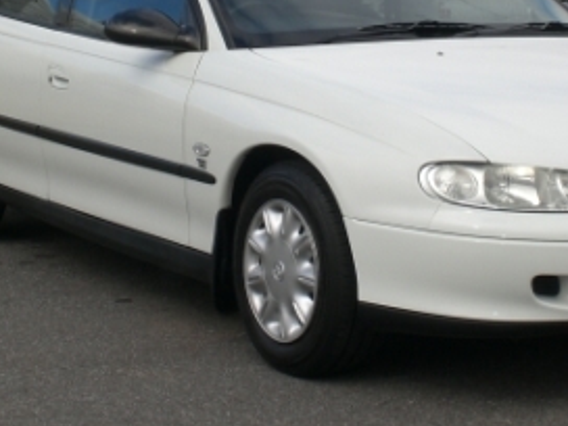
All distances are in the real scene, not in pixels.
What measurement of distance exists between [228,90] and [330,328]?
37.7 inches

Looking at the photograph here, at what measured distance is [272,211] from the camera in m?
5.32

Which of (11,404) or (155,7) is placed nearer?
(11,404)

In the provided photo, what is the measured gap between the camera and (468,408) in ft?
16.3

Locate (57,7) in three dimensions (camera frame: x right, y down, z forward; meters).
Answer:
(-0.92, -0.83, 6.74)

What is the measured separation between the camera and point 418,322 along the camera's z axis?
485 cm

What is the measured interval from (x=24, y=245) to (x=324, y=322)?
2.75 meters

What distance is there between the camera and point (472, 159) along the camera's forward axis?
4768 millimetres

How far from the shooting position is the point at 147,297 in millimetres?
6490

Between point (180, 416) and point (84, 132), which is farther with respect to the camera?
point (84, 132)

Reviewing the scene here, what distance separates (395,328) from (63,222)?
2054 millimetres

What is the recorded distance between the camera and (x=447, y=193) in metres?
4.78

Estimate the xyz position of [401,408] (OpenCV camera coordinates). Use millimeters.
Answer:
(353, 582, 4978)

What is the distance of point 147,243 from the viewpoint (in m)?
6.01

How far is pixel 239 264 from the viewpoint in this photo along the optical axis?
18.0 ft

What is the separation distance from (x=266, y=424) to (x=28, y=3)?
2.81 m

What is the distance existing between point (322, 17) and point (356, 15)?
0.45ft

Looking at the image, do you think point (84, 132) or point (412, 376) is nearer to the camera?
point (412, 376)

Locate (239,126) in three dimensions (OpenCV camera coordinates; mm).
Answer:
(-146, -282, 5418)

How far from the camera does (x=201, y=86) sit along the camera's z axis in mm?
5672

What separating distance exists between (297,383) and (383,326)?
44cm
